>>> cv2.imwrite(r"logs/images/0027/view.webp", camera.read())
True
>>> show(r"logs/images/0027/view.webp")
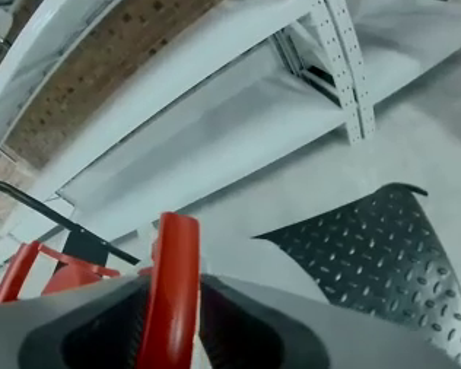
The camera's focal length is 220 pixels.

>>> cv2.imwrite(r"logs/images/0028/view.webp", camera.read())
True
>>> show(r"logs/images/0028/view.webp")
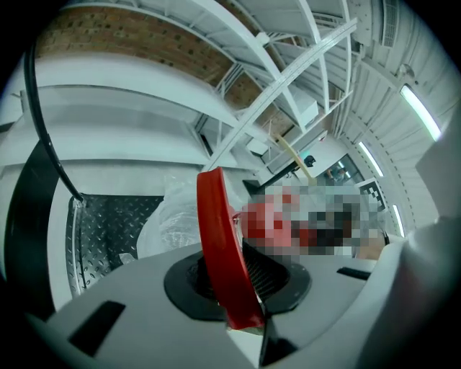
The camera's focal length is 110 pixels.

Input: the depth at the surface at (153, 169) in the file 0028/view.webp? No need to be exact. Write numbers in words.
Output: thirty inches
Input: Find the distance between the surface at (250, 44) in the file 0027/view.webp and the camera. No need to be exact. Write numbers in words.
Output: twenty-three inches
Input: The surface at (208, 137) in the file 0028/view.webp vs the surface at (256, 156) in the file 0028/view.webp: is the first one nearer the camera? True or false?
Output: true
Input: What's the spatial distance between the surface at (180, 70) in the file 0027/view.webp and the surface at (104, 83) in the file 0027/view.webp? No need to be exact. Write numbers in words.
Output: thirty-two inches
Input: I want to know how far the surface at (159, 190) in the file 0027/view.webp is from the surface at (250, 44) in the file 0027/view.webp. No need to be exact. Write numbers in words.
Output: thirty-two inches
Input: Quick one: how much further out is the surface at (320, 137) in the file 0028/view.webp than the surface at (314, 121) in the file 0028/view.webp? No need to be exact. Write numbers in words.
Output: twenty-seven inches
